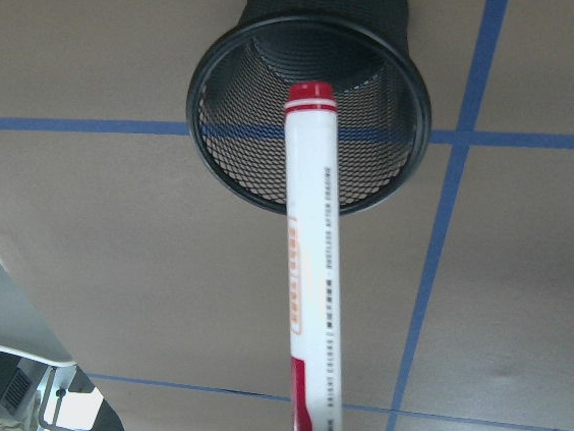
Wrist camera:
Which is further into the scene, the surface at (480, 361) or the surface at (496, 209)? The surface at (480, 361).
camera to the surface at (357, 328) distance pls About 45.2 cm.
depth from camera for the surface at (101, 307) About 49.3 cm.
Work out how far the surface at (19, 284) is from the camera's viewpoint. About 48.3 cm.
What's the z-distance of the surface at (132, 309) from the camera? About 48.5 cm.
